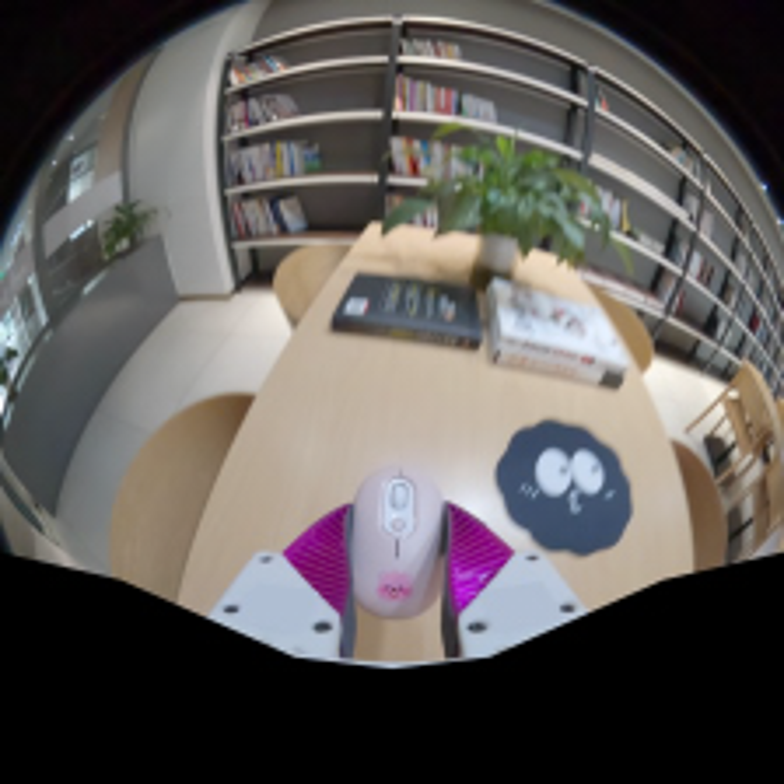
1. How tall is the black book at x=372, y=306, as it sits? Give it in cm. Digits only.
3.1
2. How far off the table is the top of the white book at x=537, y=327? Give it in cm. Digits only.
5.4
